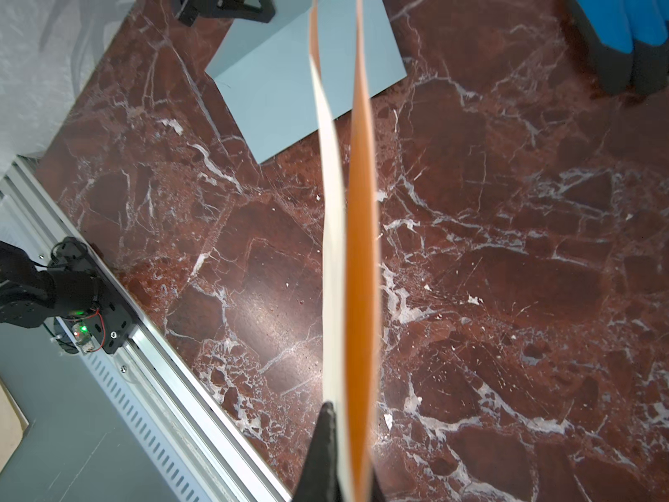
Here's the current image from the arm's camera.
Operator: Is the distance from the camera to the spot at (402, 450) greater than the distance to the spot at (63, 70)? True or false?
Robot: false
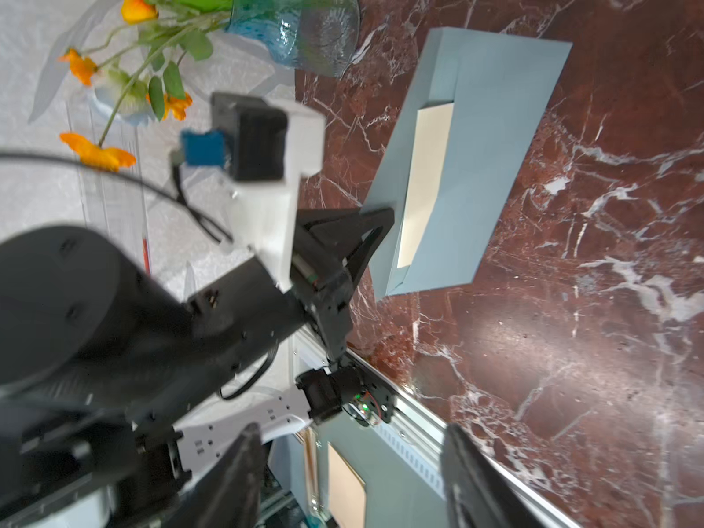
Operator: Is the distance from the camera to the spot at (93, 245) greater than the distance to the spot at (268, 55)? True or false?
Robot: false
